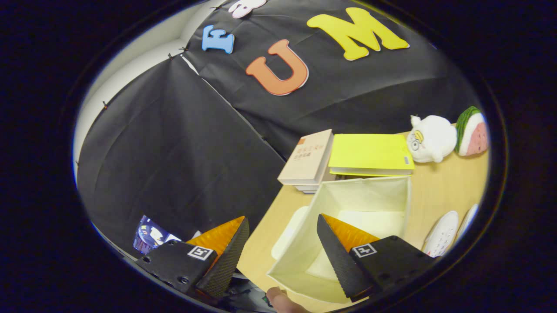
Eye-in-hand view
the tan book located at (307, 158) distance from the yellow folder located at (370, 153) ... 22.2 cm
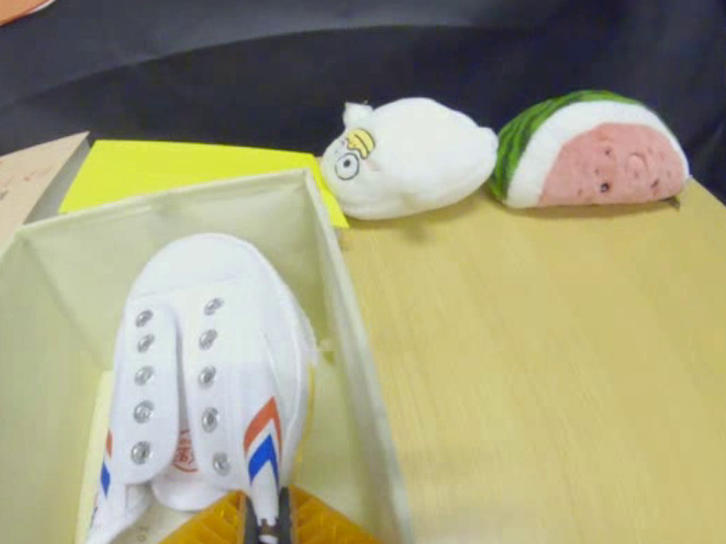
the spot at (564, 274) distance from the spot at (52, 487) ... 46.9 cm
